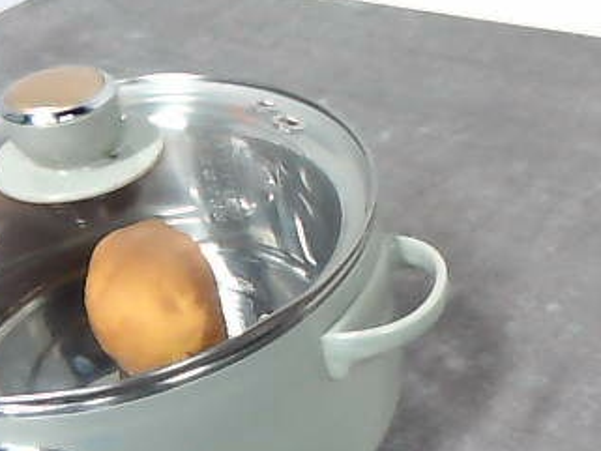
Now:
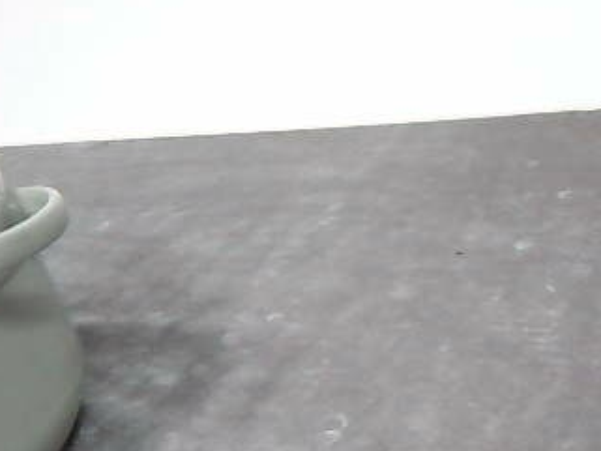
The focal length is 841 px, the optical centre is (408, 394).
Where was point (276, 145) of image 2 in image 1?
[551, 52]
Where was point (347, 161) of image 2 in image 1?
out of view
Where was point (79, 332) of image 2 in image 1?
hidden
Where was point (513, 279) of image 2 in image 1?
out of view
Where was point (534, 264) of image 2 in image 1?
out of view
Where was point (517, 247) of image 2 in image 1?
out of view
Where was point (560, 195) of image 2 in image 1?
out of view
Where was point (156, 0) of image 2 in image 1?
out of view
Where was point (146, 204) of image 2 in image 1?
[422, 116]
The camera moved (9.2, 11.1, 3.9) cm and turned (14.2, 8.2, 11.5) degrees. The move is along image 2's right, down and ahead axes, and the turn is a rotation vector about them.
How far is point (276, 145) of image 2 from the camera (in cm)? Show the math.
Match in image 1: (551, 52)
Lens distortion: small
With the camera's turn undone = (551, 52) rotated by (-14.2, -8.2, -11.5) degrees = (379, 270)
Shift in y = 270 - 145 = 125 px
Pixels from centre = 270 - 394 = -124 px
Depth = (focal length · move down - pixels from centre · move ahead) / shift = (841 · 11.1 - (-124) · 3.9) / 125 = (9335.1 - (-483.6)) / 125 = 9818.7 / 125 = 78.5 cm
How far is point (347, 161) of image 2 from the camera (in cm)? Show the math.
Match in image 1: out of view, so can't triangulate
Depth ≈ 70.2 cm
